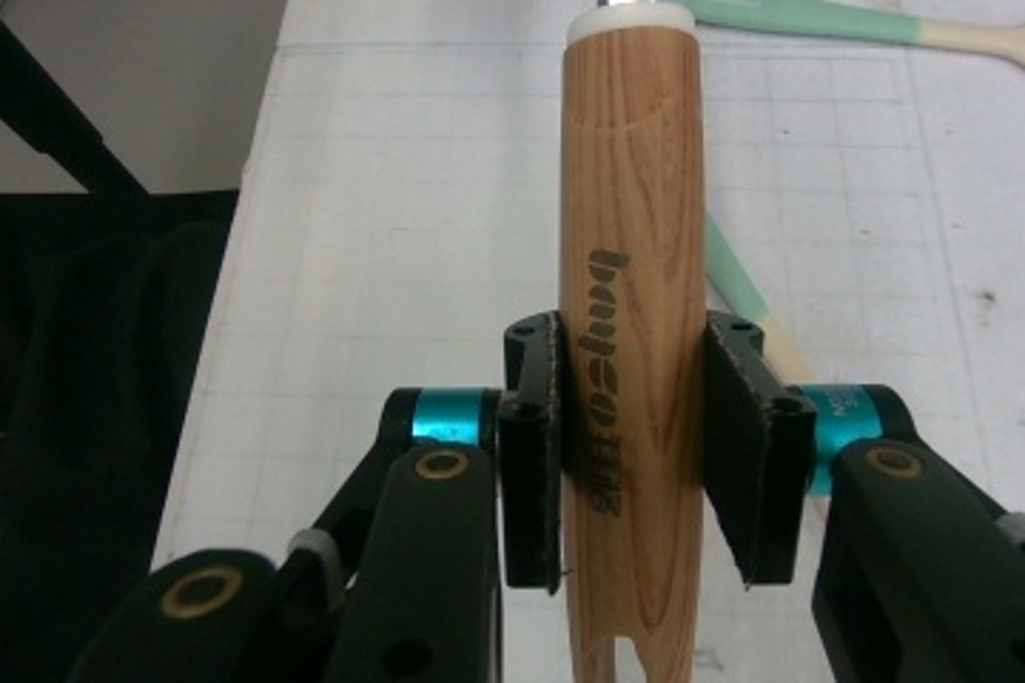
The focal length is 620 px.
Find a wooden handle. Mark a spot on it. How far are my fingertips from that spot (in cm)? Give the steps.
Where the fingertips would meet: pixel (612, 376), depth ≈ 11.2 cm
Wooden handle: pixel (633, 277), depth ≈ 8.1 cm
Ahead = object depth - fingertip depth = 8.1 - 11.2 = -3.1 cm
Right of the fingertips ≈ 0.0 cm
Down from the fingertips ≈ -1.5 cm
Distance = √(ahead² + right² + down²) = √((-3.1)² + 0.0² + (-1.5)²) = 3.4 cm
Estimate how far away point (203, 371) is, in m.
0.201
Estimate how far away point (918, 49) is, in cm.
23.5
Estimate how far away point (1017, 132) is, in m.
0.222
